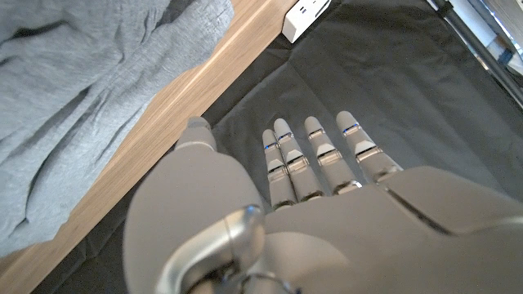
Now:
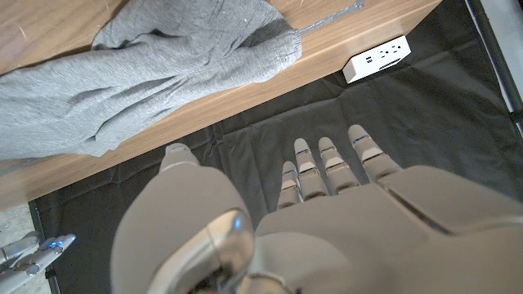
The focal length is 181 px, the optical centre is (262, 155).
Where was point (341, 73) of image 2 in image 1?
[283, 36]
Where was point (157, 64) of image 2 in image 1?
[48, 80]
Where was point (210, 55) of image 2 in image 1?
[121, 45]
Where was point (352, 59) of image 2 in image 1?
[287, 15]
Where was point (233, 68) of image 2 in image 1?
[161, 55]
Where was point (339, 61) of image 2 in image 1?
[276, 23]
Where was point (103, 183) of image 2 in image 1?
[76, 265]
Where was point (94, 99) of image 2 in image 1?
out of view
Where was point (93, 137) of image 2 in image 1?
[25, 220]
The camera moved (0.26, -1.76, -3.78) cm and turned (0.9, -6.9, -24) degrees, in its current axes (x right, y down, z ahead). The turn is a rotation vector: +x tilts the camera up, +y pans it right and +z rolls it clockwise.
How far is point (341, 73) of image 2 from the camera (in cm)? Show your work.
Match in image 1: (283, 36)
Lens distortion: small, but non-square pixels can throw off triangulation
Depth by eye ≈ 55.5 cm
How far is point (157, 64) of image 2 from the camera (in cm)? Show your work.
Match in image 1: (48, 80)
Lens distortion: small, but non-square pixels can throw off triangulation
Depth by eye ≈ 18.9 cm
